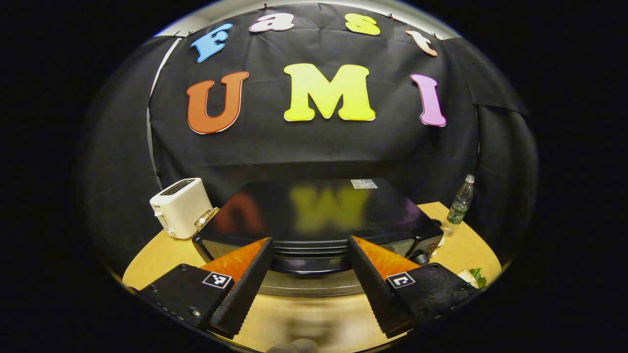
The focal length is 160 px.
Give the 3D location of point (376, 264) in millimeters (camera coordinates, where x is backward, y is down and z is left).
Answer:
(-88, 66, -45)

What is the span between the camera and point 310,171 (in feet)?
1.72

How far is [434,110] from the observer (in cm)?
45.2

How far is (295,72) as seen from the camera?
42.5cm

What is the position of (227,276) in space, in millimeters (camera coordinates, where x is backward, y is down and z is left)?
(-65, 64, 50)

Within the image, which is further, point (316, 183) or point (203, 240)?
point (316, 183)

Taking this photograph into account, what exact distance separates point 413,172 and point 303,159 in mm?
444

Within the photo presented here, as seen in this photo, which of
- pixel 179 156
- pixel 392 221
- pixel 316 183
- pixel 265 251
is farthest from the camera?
pixel 179 156

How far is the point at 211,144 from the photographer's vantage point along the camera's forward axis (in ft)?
1.59

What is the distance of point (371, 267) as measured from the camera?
84 mm

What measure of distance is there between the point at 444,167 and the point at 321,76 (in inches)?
27.16

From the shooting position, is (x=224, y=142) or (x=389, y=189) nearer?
(x=389, y=189)

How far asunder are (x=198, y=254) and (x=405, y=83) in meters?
0.97

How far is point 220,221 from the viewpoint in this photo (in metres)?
0.17

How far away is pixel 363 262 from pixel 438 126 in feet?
2.38

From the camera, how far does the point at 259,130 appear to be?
1.588 ft

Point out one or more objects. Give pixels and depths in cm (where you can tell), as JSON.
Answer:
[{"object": "black electric oven", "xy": [314, 211], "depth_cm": 19.7}, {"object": "food", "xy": [473, 278]}, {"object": "silvery strip", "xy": [314, 285], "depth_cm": 15.4}, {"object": "clear water bottle", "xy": [458, 206]}, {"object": "white toaster", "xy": [181, 206], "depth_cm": 31.4}]

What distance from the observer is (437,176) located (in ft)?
1.82
